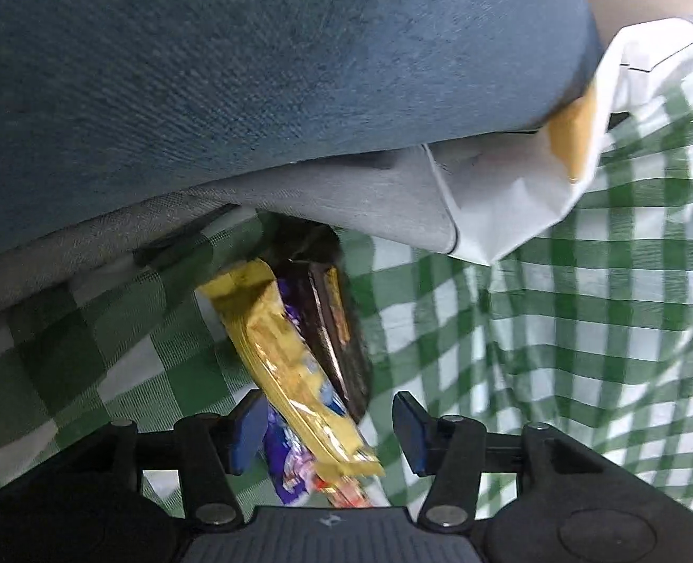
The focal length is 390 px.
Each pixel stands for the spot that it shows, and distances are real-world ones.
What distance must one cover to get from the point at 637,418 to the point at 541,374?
145mm

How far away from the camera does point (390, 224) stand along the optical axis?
0.698 ft

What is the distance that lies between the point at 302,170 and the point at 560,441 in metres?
0.15

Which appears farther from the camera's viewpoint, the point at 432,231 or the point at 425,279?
the point at 425,279

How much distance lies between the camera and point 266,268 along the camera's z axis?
6.40 inches

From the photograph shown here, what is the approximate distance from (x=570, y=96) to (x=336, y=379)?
0.21 meters

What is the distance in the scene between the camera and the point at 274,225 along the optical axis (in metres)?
0.19

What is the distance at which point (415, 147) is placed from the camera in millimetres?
239

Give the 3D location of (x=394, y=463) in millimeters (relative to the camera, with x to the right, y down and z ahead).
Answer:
(38, 141, 281)

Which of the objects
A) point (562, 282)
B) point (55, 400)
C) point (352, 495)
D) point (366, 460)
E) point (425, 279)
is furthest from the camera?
point (562, 282)

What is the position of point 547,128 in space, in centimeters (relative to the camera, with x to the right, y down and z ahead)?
(13.0, -10.0, 21.7)

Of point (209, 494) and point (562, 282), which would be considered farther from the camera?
point (562, 282)

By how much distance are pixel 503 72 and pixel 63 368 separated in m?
0.18

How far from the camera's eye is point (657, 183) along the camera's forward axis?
0.25m

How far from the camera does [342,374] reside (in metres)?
0.20

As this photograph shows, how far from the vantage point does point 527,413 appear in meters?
0.40

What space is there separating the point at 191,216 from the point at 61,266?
0.194 ft

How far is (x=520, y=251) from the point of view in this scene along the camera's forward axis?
0.37 meters

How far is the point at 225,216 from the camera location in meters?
0.16

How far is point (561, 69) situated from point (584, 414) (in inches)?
14.24

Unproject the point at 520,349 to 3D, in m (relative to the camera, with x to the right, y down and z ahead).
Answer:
(0.187, 0.071, 0.389)

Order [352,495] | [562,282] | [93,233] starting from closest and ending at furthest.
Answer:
[93,233], [352,495], [562,282]

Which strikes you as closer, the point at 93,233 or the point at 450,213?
the point at 93,233
